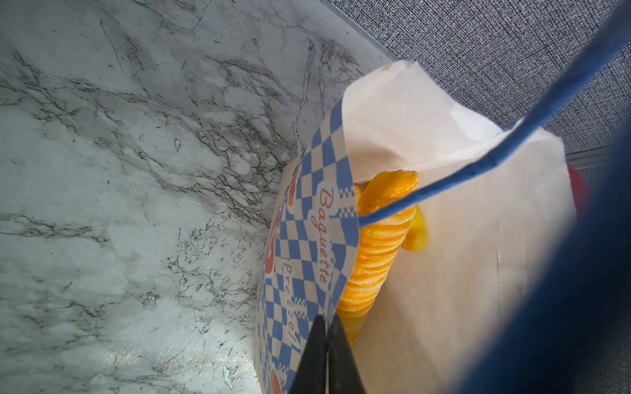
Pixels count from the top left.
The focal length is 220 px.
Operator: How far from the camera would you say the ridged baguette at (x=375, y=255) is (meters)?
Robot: Around 0.177 meters.
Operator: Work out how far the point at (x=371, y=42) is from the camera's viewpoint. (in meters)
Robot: Around 0.455 meters.
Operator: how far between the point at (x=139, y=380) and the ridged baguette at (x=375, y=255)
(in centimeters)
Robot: Around 30.6 centimeters.
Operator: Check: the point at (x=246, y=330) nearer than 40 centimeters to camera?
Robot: Yes.
